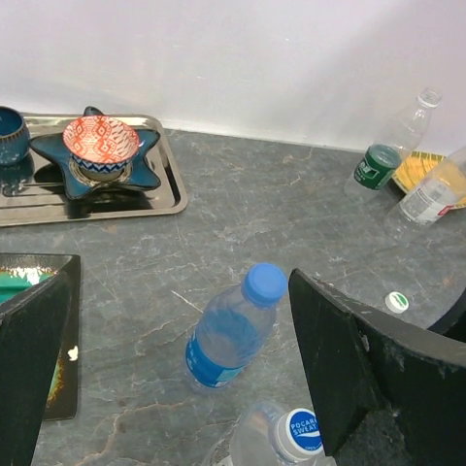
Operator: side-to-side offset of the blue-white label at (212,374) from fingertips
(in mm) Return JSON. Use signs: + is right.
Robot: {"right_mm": 30}
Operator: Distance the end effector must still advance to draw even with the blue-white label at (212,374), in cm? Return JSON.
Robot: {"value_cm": 5.5}
